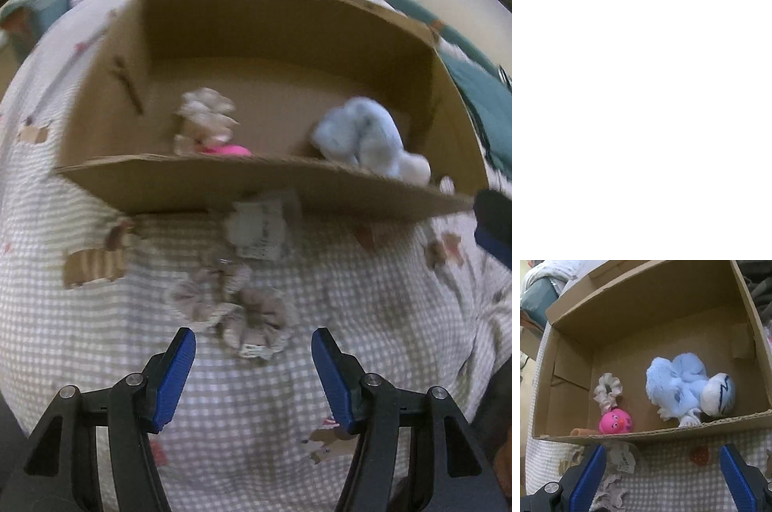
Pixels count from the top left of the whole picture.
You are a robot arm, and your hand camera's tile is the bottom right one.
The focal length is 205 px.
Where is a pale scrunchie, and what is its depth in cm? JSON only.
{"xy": [608, 389], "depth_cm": 30.1}
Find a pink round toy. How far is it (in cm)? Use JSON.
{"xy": [616, 422], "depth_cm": 25.1}
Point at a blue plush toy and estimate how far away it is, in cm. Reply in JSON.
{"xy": [683, 386], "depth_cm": 19.4}
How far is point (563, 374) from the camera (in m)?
0.29
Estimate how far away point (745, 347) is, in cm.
21.4
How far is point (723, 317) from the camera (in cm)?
25.6
